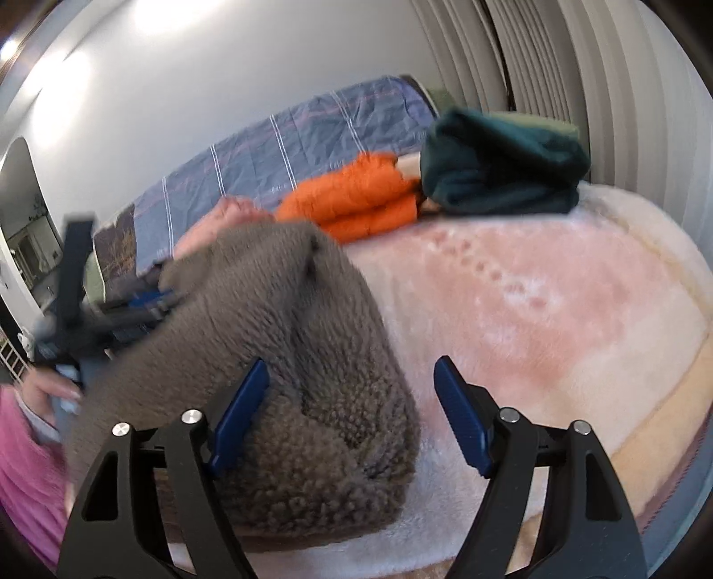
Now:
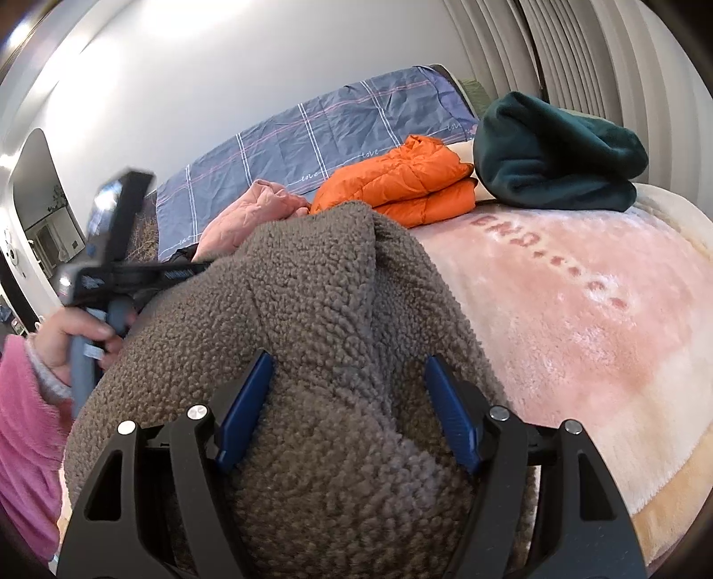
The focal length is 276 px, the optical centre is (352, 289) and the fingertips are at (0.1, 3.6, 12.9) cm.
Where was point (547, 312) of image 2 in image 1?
[464, 313]
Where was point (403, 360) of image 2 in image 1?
[321, 362]
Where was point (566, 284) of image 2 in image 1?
[486, 287]
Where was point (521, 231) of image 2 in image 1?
[454, 239]
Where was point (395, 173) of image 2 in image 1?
[342, 190]
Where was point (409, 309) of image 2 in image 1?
[330, 315]
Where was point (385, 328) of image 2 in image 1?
[308, 333]
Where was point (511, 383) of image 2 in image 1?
[423, 376]
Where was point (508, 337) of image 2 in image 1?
[425, 336]
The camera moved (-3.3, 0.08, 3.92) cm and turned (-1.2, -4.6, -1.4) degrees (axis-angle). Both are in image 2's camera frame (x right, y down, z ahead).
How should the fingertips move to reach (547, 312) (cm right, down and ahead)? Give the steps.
Match in image 1: (464, 313)
Lens distortion: too large to triangulate
Estimated depth ≈ 15.6 cm
Right of the camera ≈ 13.6 cm
Down from the camera ≈ 1.6 cm
From the fingertips = (right, down, depth) − fingertips = (13.6, 1.6, 15.6) − (0.1, 3.6, 12.9) = (13.5, -2.0, 2.7) cm
Is that point where the fingertips would close? no
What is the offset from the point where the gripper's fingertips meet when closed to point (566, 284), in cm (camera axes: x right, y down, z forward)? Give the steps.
Match in image 1: (486, 287)
Lens distortion: too large to triangulate
Estimated depth ≈ 16.2 cm
Right of the camera ≈ 16.2 cm
Down from the camera ≈ -0.4 cm
From the fingertips = (right, down, depth) − fingertips = (16.2, -0.4, 16.2) − (0.1, 3.6, 12.9) = (16.1, -4.0, 3.3) cm
Is that point where the fingertips would close? no
